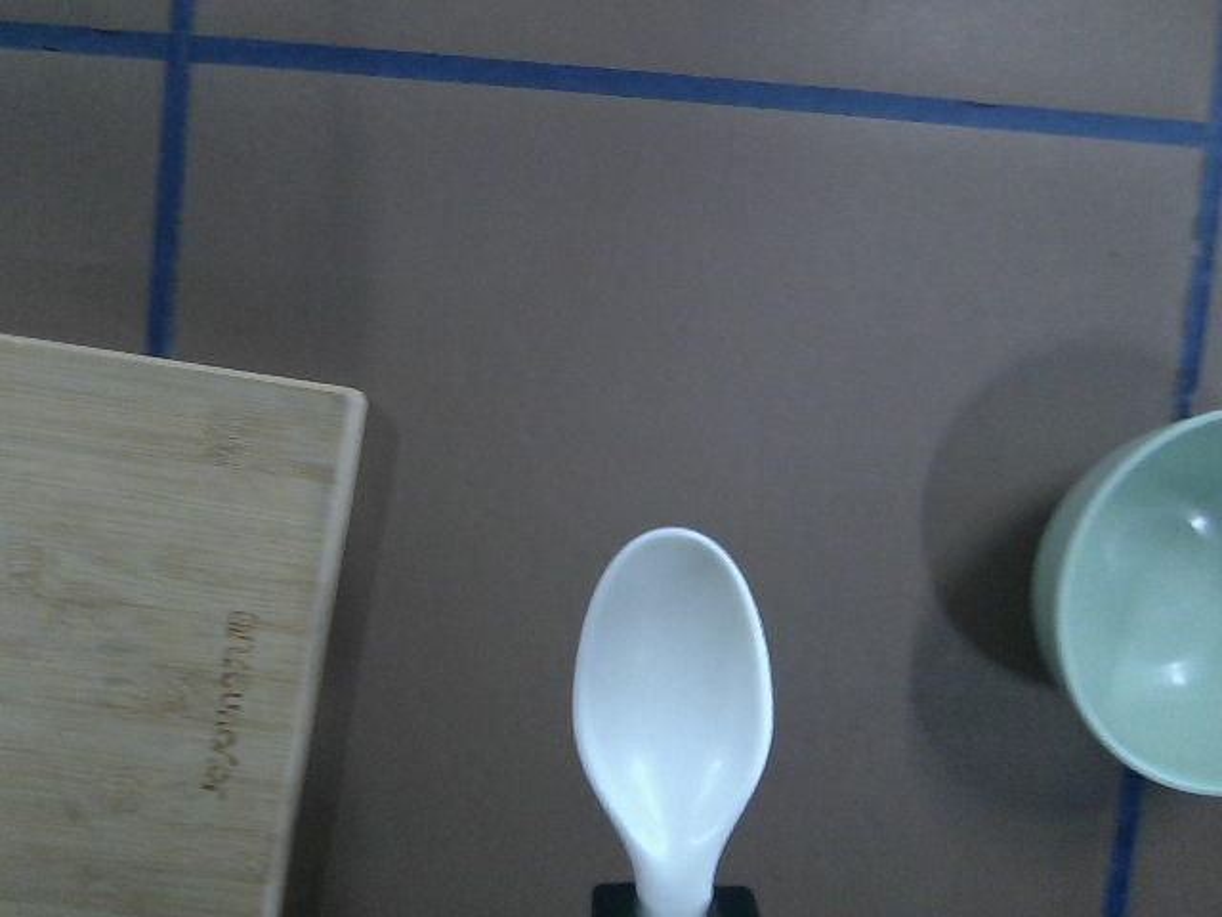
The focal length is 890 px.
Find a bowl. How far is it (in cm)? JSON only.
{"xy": [1127, 591], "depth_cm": 34.9}
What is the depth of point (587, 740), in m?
0.164
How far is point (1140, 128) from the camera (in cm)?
34.5
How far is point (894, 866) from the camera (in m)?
0.356
